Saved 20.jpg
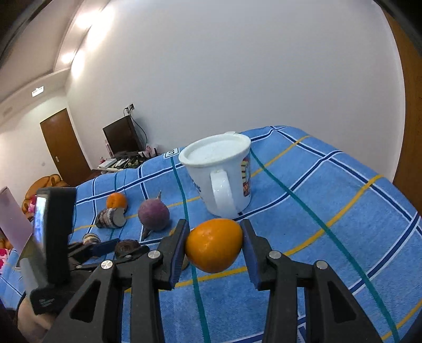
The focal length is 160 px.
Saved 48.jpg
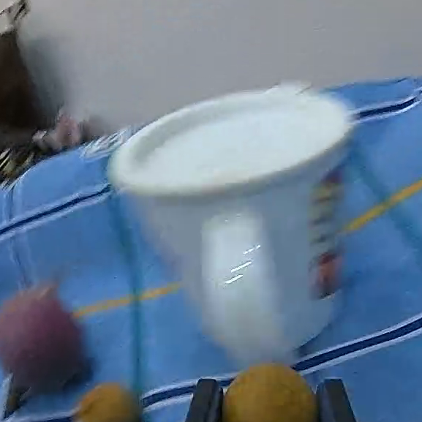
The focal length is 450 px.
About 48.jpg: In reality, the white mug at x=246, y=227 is 0.077 m wide.
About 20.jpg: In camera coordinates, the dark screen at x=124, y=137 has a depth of 1.686 m.
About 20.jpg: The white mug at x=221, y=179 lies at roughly 0.178 m from the camera.
